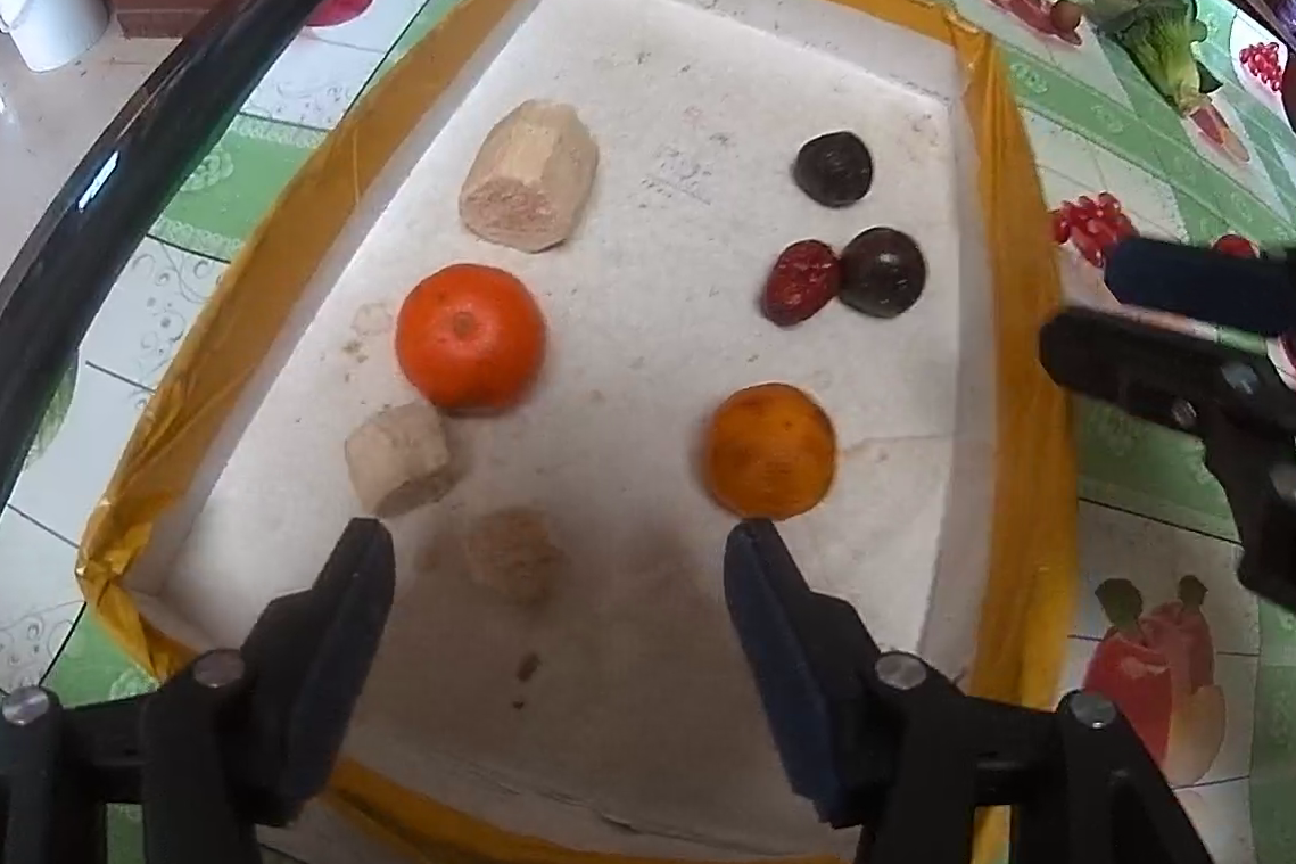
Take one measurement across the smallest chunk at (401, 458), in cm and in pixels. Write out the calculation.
Actual size ≈ 2.2 cm
Edges: (349, 476), (446, 443)
Size in pixels = sqrt((446 - 349)^2 + (476 - 443)^2) = 102 px
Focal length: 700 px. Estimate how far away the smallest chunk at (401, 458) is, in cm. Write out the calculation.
Distance = focal length * actual size / size in pixels = 700 * 2.2 / 102 = 15.1 cm
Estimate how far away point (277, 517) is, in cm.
15.3
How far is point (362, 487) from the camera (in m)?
0.142
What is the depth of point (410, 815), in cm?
9.6
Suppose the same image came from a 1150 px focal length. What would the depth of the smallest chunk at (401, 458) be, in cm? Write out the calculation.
Distance = focal length * actual size / size in pixels = 1150 * 2.2 / 102 = 24.8 cm
